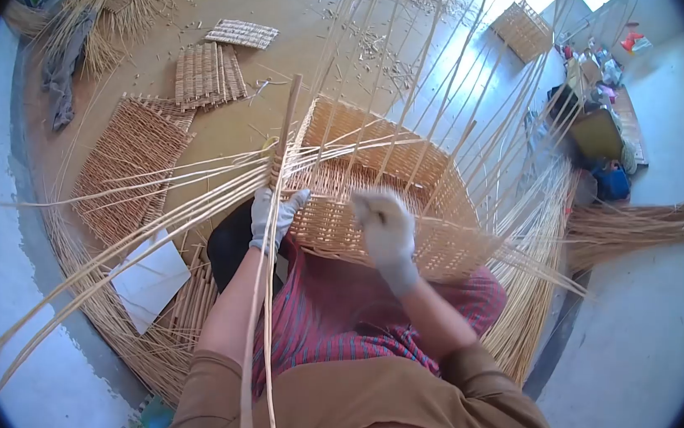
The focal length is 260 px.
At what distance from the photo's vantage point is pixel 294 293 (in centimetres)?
52.5

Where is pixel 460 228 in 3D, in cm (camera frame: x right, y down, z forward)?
(27.9, 3.6, 55.8)

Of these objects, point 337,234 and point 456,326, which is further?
point 337,234

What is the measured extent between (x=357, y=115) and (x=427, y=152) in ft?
1.038

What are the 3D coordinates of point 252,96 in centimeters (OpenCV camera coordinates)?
(-37.8, -49.4, 95.3)

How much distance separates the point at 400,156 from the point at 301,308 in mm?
690

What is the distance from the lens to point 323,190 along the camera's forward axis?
778 millimetres

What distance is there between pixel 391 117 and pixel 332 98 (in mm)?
331

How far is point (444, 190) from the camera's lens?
932mm

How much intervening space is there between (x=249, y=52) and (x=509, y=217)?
1555mm

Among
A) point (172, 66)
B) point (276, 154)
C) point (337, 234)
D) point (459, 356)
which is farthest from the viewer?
point (172, 66)

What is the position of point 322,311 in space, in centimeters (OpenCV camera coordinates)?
(-4.8, 24.2, 60.1)

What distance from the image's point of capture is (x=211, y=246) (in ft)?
1.491

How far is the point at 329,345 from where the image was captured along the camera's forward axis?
1.532 ft

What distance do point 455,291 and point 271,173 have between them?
0.541 m

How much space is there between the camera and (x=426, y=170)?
1007mm

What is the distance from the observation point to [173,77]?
866 mm

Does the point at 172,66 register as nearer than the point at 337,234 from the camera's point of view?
No

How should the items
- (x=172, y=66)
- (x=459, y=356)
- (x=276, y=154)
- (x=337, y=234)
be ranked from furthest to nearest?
(x=172, y=66) → (x=337, y=234) → (x=276, y=154) → (x=459, y=356)

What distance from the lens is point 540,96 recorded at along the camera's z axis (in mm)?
1616

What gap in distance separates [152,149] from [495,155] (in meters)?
1.676

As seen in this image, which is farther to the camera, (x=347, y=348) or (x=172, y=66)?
(x=172, y=66)

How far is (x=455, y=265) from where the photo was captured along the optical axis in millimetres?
643
